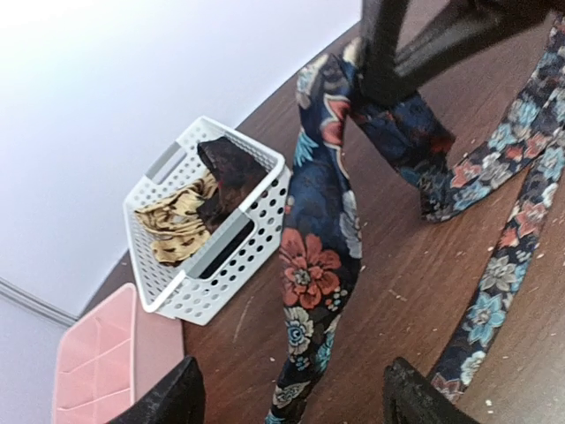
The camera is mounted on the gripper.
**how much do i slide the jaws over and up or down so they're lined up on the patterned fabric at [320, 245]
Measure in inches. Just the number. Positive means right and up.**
[0.4, 1.3]

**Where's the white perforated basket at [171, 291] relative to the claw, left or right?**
left

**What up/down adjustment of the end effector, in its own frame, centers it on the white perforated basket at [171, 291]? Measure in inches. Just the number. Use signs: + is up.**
-3.3

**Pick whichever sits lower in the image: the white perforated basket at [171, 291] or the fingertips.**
the fingertips

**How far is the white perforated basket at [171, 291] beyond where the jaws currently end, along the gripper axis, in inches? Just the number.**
5.9

